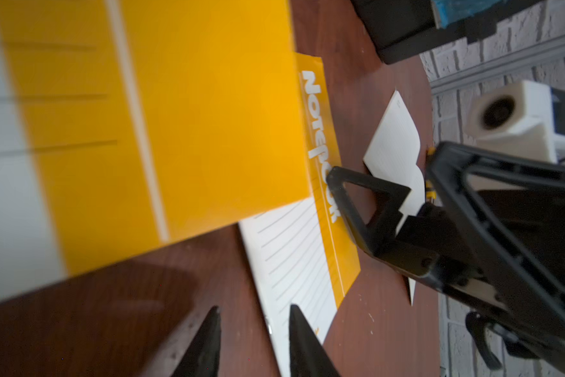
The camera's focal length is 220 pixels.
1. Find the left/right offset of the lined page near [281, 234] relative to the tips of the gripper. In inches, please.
right: 0.6 in
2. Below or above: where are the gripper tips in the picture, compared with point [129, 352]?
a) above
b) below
a
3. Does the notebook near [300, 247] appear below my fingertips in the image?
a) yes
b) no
b
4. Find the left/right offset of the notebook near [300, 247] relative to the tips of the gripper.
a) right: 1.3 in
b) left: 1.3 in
a
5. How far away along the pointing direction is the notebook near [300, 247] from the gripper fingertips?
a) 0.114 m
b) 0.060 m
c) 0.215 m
b
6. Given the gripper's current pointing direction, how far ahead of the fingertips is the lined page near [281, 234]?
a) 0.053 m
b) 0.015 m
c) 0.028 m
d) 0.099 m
a
